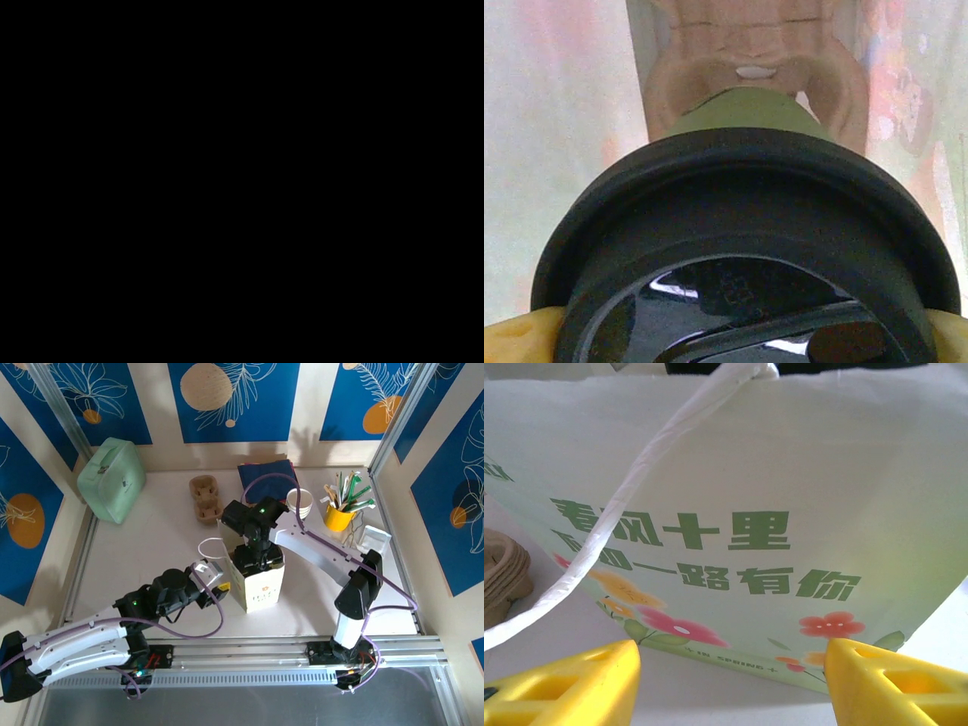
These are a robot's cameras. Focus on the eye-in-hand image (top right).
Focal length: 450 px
* **which farther the spot at pixel (762, 359) or the spot at pixel (607, 91):** spot at pixel (607, 91)
* **viewer distance to the coffee cup at (752, 287) (cm):** 7
* **the spot at pixel (837, 24) distance from lens (cm):** 20
* **camera depth of the spot at pixel (783, 339) (cm):** 8
